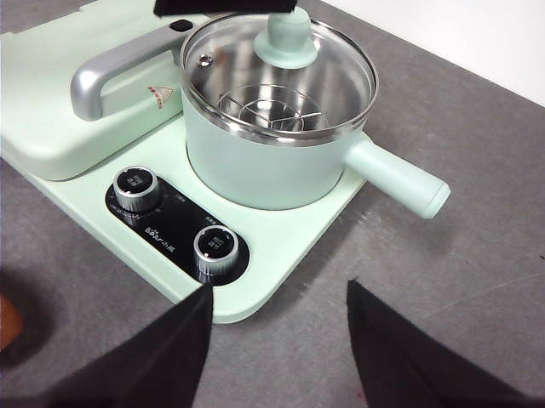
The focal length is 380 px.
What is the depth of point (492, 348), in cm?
34.2
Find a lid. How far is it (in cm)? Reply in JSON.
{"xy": [241, 80], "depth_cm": 34.7}
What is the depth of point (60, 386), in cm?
7.0
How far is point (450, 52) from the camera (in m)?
0.622
